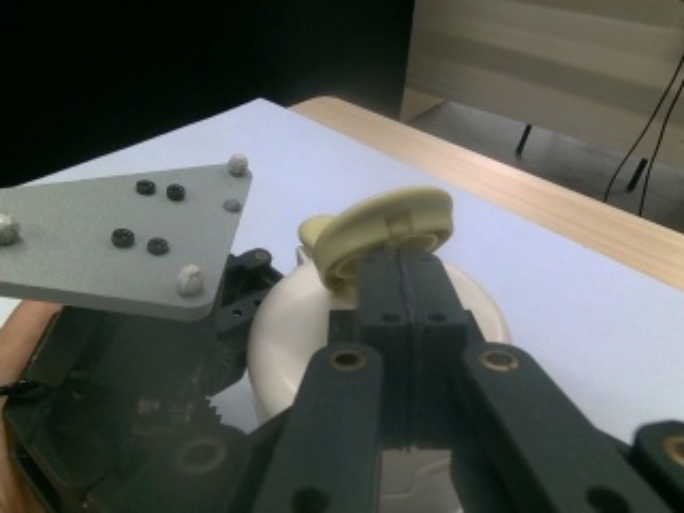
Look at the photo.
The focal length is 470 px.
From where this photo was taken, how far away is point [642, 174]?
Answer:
about 159.5 cm
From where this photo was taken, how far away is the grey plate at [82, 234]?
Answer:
about 9.5 cm
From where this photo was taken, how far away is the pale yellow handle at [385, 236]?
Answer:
about 9.8 cm
